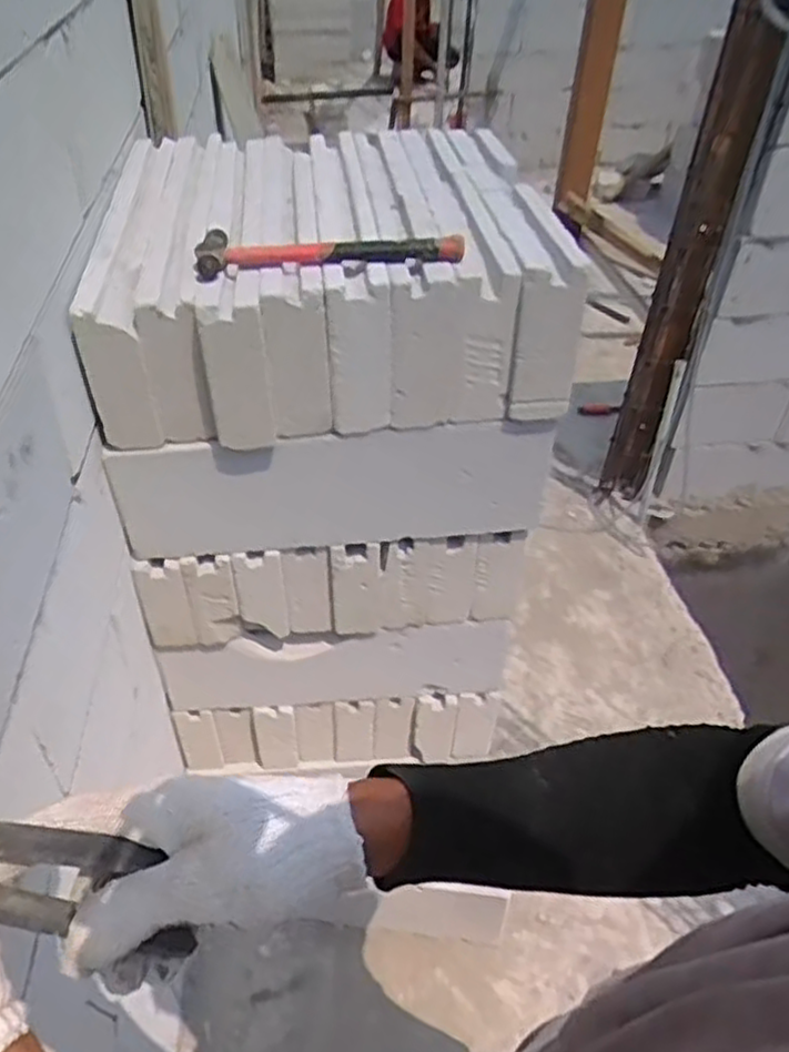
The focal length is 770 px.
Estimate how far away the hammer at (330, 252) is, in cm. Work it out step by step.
Opposite edges: (195, 256), (461, 235)
Physical size across the line of sight ≈ 31.0 cm
Size in pixels = √((461 - 195)² + (256 - 235)²) = 267 px
Depth = focal length × physical size / size in pixels = 770 × 31.0 / 267 = 89.4 cm
